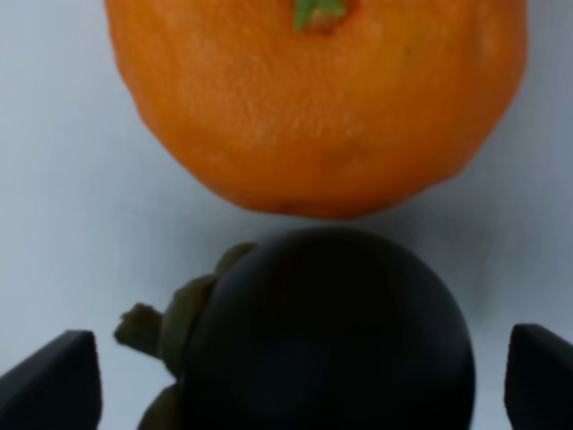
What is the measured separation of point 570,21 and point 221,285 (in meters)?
0.102

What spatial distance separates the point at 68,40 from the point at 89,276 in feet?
0.204

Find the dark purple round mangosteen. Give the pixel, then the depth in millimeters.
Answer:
(327,331), 95 millimeters

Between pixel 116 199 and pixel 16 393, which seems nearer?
pixel 16 393

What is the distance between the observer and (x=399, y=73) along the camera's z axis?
8.5 centimetres

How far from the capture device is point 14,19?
0.442 feet

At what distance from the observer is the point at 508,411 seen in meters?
0.118

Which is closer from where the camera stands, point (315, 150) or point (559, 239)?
point (315, 150)

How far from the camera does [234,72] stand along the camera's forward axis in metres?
0.089

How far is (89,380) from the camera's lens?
115 mm

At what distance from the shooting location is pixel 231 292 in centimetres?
10.6

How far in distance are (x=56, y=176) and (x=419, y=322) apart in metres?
0.101

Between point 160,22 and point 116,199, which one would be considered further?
point 116,199

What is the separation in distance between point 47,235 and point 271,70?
9.2 cm

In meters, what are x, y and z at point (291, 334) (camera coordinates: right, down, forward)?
(0.001, 0.020, 0.095)

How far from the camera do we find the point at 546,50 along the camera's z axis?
130 millimetres

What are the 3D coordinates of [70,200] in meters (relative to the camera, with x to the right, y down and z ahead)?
(-0.057, -0.005, 0.146)

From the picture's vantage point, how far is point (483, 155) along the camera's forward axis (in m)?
0.136

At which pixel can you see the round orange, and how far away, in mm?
(314, 98), 88 mm
